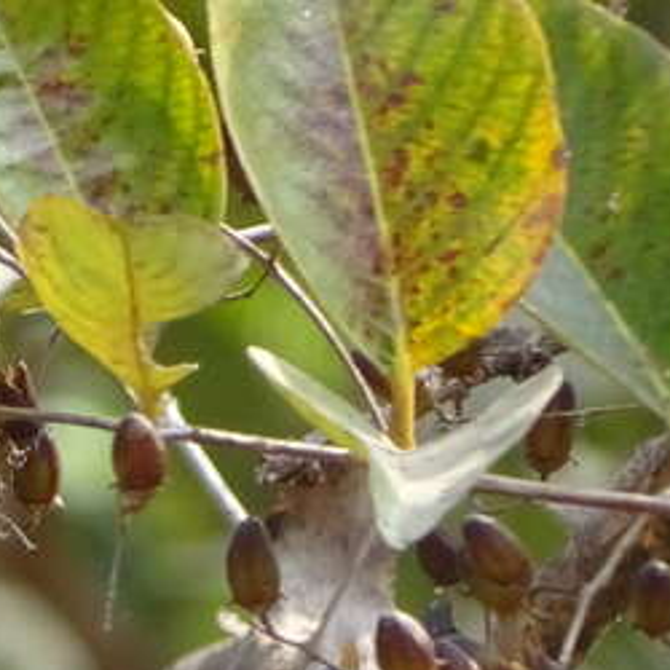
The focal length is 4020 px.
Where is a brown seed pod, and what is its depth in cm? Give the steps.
Position in the image: (138, 462)
Edge pixels: (138, 414), (138, 510)
Size in pixels = 510 - 414 = 96 px
Actual size: about 1.0 cm
Depth = focal length * actual size / size in pixels = 4020 * 1.0 / 96 = 41.9 cm
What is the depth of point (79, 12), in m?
0.428
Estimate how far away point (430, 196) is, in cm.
41.9
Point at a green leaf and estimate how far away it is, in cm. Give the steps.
Position in the image: (124, 282)
Edge pixels: (20, 237), (207, 306)
Size in pixels = sqrt((207 - 20)^2 + (306 - 237)^2) = 199 px
Actual size: about 2.0 cm
Depth = focal length * actual size / size in pixels = 4020 * 2.0 / 199 = 40.4 cm
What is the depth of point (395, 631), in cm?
43.7
